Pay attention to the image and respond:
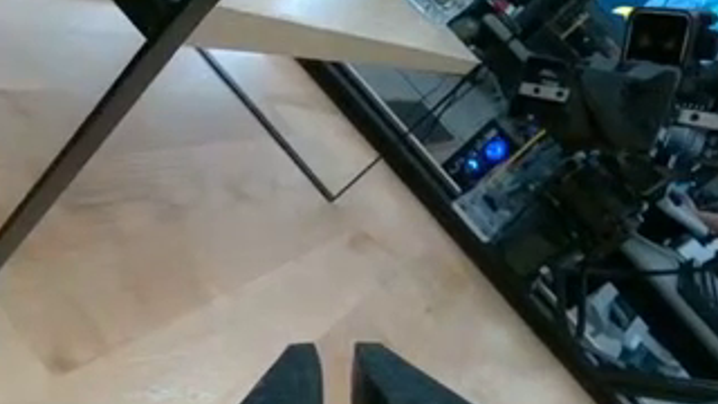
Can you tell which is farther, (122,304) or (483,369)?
(483,369)

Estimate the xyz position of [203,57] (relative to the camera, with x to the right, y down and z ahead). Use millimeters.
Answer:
(-123, -113, 564)

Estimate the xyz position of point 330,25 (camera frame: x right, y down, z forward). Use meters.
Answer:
(-0.010, -0.058, 0.243)

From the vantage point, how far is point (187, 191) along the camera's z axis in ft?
1.311

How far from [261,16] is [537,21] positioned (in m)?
1.195

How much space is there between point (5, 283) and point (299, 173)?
1.015ft

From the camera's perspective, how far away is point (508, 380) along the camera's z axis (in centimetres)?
56.9

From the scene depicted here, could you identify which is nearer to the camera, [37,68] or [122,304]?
[122,304]

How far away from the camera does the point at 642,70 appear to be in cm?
56.5

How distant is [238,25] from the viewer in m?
0.182

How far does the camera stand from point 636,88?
1.827ft

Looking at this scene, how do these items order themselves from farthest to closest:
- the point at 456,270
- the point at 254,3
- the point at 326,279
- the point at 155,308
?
the point at 456,270 → the point at 326,279 → the point at 155,308 → the point at 254,3

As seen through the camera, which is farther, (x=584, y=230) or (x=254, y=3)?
(x=584, y=230)

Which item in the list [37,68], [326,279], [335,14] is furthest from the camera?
[326,279]

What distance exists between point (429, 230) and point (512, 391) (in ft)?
0.595

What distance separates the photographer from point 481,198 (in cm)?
73.8

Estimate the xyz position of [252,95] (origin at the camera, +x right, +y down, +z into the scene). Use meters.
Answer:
(-0.087, -0.086, 0.585)

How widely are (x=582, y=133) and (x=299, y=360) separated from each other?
528 mm

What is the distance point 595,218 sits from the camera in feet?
2.298

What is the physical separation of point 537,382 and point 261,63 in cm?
36.5

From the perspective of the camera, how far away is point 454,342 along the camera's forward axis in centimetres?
54.2

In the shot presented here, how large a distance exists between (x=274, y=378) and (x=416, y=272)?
496mm

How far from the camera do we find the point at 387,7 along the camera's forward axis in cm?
36.9
